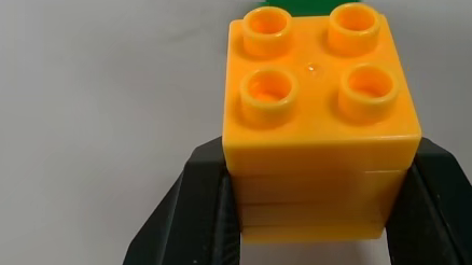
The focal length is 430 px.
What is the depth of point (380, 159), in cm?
7.4
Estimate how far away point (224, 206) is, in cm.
7.1
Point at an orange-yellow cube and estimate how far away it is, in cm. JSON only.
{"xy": [318, 124], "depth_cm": 7.3}
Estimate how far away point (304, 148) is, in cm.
7.2
